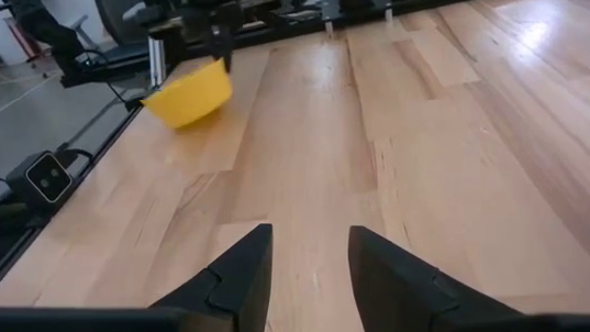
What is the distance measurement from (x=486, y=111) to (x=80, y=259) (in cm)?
40.6

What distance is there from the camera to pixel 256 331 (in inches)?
3.02

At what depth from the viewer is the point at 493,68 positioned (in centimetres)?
42.5

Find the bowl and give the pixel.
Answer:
[190, 93]

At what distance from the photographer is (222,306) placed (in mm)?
58

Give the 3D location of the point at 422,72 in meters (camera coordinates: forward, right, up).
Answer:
(0.458, 0.161, 0.119)

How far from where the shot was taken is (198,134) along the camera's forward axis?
17.88 inches

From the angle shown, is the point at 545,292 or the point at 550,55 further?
the point at 550,55

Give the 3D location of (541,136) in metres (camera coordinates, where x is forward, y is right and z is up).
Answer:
(0.309, 0.210, 0.025)

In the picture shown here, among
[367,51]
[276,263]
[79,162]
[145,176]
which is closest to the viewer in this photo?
[276,263]

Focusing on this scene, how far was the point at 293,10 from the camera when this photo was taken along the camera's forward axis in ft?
2.475

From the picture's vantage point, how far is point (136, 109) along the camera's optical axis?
0.582 m

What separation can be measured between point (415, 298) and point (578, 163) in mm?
288

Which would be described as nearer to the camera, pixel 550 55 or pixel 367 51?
pixel 550 55

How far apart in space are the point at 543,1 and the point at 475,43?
17.5 cm

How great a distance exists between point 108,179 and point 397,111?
0.340m

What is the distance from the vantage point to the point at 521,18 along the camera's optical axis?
529mm

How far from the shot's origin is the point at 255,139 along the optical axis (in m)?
0.414
